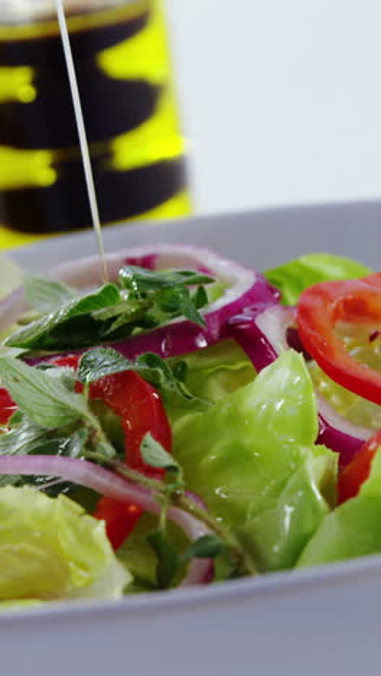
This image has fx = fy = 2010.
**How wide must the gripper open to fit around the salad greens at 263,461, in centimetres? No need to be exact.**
5 cm

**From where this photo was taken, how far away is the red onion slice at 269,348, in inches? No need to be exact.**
21 in

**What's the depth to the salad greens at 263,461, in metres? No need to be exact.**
0.49 m

